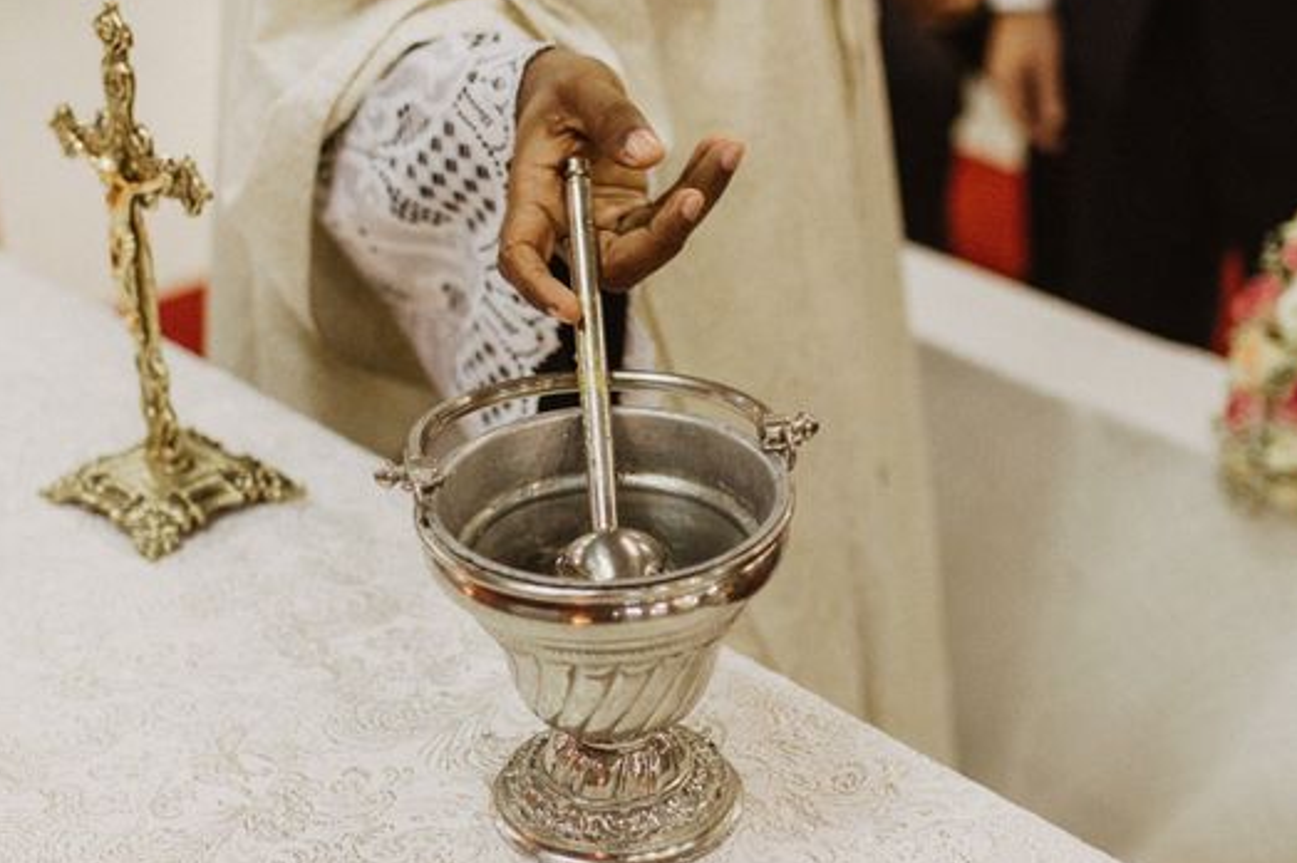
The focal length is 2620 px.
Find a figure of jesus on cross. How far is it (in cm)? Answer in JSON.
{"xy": [169, 450], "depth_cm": 124.8}
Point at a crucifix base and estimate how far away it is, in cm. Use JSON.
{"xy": [172, 489], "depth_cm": 123.7}
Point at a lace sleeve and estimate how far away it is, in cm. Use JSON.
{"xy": [437, 207], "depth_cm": 128.4}
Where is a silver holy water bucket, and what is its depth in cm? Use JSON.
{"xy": [611, 626], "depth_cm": 94.6}
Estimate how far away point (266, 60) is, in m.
1.353
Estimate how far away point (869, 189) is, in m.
1.618
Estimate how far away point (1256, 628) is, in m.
1.665
